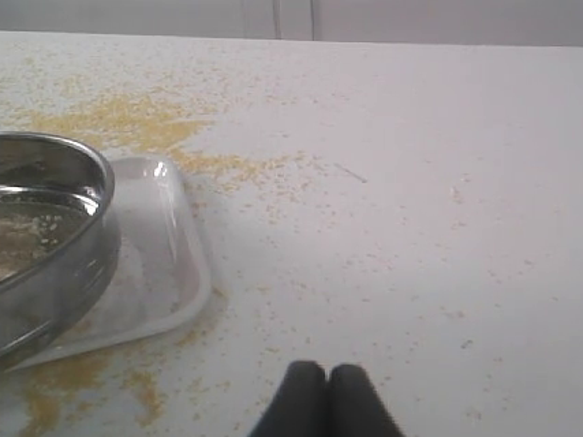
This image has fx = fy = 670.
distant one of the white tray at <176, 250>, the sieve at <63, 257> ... The white tray
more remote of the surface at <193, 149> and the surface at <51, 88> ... The surface at <51, 88>
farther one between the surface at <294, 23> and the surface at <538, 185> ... The surface at <294, 23>
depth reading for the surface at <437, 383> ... 33 cm
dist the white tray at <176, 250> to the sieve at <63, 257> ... 10 cm
